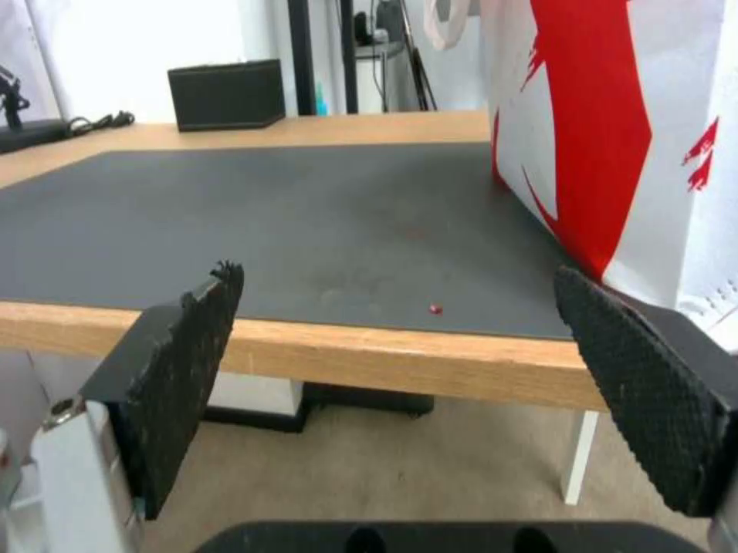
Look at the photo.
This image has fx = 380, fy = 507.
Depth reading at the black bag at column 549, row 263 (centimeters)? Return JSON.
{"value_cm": null}

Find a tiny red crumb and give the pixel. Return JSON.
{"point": [435, 309]}

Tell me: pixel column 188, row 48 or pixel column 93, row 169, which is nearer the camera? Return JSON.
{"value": "pixel column 93, row 169"}

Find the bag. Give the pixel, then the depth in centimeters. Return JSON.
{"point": [615, 129], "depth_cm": 20}

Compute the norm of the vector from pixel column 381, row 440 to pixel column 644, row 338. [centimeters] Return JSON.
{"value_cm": 117}

